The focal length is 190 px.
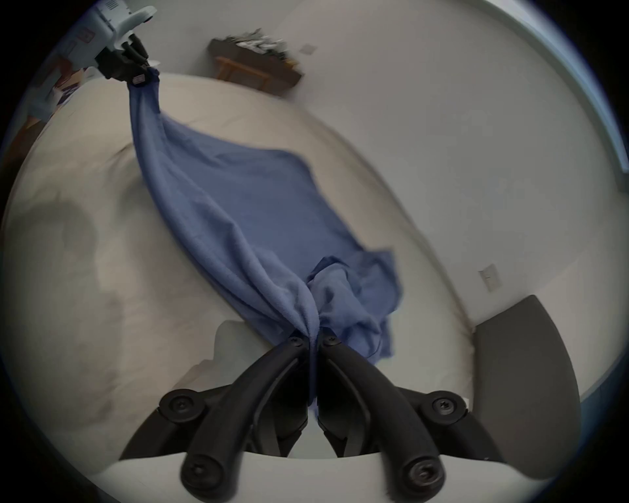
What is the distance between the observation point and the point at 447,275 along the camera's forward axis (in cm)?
94.2

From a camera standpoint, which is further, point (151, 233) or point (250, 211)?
point (250, 211)

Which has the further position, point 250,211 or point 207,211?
point 250,211

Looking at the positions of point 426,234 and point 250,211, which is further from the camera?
point 426,234

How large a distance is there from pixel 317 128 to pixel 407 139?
543 mm

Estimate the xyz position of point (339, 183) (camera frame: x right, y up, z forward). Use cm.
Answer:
(8.5, 23.2, 60.6)

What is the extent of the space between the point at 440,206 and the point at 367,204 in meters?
0.59

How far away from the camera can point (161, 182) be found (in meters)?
0.18

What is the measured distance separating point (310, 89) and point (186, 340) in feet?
5.49

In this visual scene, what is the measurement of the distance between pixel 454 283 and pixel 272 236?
1.18 m

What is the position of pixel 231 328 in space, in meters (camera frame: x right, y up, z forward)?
(-0.090, -0.083, 0.179)

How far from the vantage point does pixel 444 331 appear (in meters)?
0.52

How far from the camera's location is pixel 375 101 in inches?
35.26

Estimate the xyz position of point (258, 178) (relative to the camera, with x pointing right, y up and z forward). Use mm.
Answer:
(-109, 141, 331)

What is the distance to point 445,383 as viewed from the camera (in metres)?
0.36

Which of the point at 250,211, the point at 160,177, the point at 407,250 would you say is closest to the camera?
the point at 160,177

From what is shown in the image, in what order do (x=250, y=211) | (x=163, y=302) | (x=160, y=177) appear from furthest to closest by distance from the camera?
(x=250, y=211) → (x=160, y=177) → (x=163, y=302)

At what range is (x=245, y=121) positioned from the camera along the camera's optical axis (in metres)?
0.48

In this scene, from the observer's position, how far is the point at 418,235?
3.018ft

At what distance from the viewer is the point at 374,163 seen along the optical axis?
3.449 ft

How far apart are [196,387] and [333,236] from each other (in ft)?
1.11

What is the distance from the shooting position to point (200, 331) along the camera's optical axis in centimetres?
15.7

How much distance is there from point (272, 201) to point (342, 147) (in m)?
0.88
